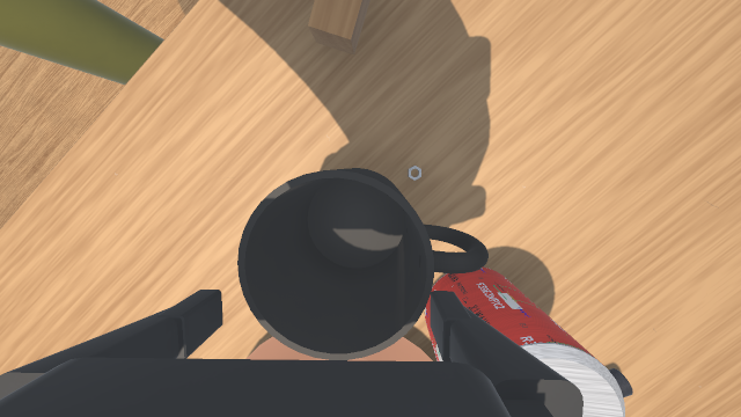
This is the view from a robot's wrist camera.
1. What's the tool-frame vertical offset between the gripper's line and the nut at (416,177)? I need it in inches.
2.1in up
2. Lining up with the surface at (306,38) — what's the left/right and up/down move for the gripper? I need it in inches.
1.2in to the left, 6.0in up
3. I'm aiming for the nut at (416,177): left or right from here?
right
4. Determine how far the end effector tips are from the surface at (124,307). I need it in inches.
9.0in
5. how far sideways is the surface at (361,196) from the tool tip
I need it in inches.
0.4in to the right
6. Would the jaws have to travel up or down in the wrist-cam image to be aimed directly at the surface at (361,196)?
up
7. if the hand moves 6in straight ahead, does it still fall short of the surface at (306,38)
Reply YES or NO.
NO
